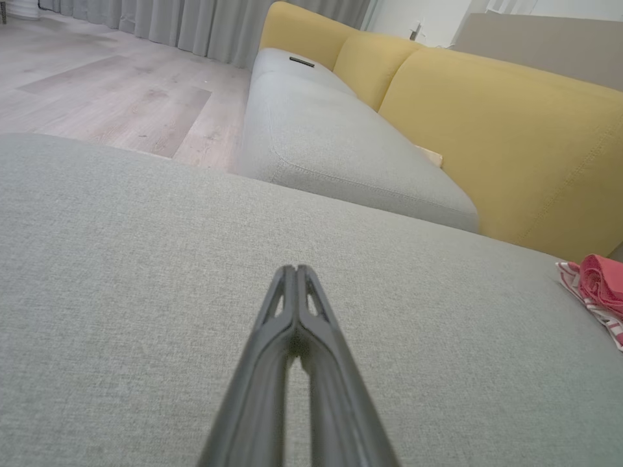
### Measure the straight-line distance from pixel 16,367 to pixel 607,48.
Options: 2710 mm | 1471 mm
1471 mm

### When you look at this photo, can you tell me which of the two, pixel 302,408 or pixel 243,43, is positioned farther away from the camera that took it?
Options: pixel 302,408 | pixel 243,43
pixel 243,43

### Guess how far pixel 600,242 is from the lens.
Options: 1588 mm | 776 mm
776 mm

